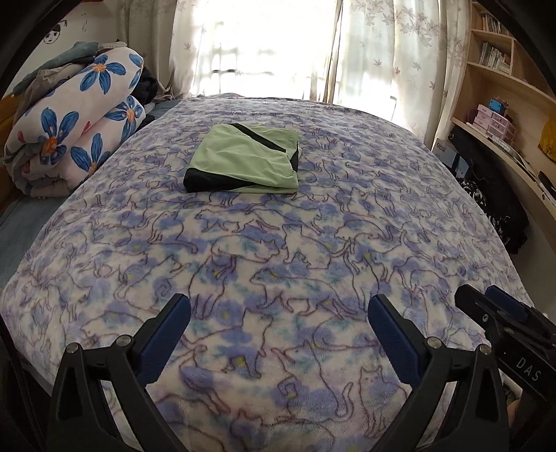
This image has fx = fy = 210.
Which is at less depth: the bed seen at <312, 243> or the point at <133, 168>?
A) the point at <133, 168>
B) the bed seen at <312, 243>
B
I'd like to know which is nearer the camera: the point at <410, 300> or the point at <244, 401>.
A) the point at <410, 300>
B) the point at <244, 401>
B
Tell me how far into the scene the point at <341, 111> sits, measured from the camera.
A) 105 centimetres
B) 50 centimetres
A
